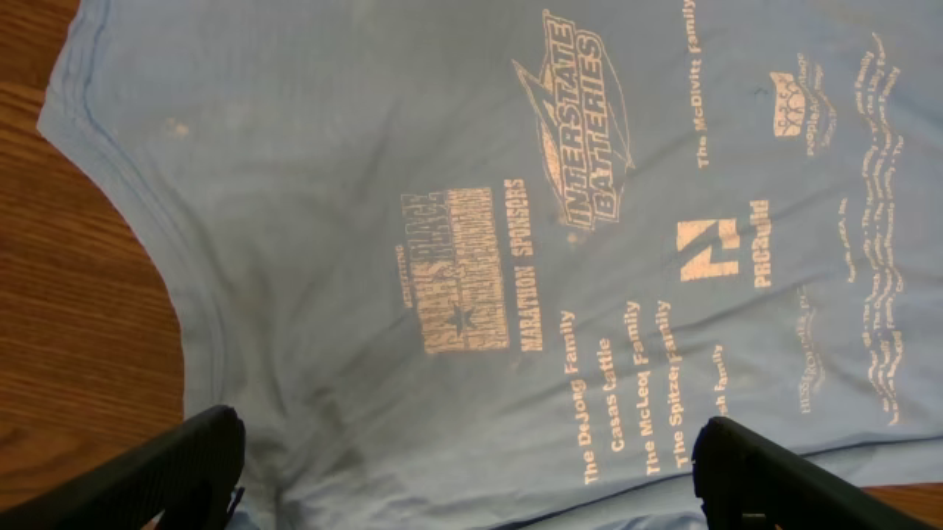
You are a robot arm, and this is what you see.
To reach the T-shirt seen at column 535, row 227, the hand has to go right.
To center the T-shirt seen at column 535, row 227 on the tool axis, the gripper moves 3.4 cm to the right and 2.4 cm down.
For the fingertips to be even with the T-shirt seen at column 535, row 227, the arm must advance 17.4 cm.
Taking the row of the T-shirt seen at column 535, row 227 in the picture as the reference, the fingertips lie below it.
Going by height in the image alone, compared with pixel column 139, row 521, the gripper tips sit higher.
